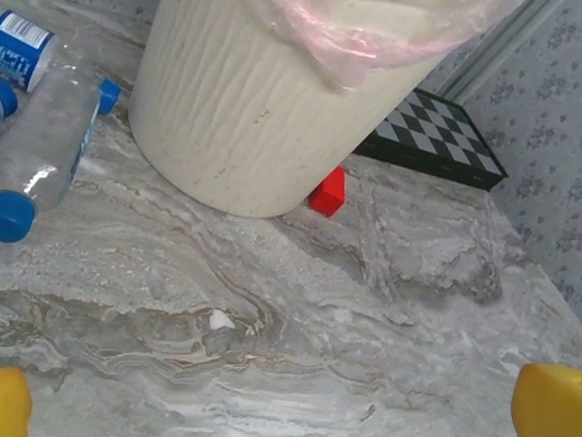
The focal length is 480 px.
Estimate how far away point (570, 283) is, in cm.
77.8
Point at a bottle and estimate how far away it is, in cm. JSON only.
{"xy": [32, 165], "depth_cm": 33.3}
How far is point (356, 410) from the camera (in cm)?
40.1
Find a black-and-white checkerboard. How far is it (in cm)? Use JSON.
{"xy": [423, 124], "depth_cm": 75.4}
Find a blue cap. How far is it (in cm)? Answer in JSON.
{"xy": [7, 214], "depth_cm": 31.1}
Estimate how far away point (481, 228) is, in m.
0.721
